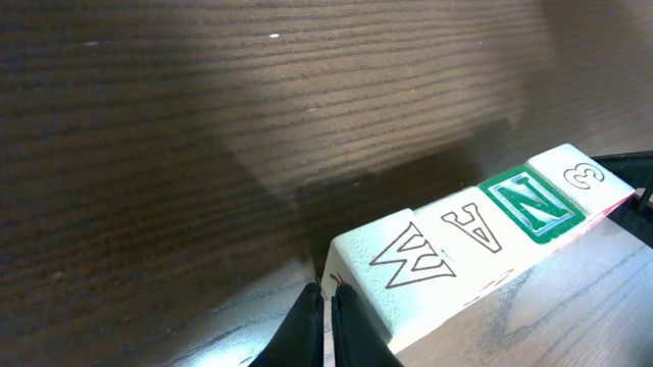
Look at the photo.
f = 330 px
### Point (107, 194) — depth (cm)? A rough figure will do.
9 cm

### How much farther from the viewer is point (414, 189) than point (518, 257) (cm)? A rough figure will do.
4 cm

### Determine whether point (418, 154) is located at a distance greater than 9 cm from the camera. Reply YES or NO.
YES

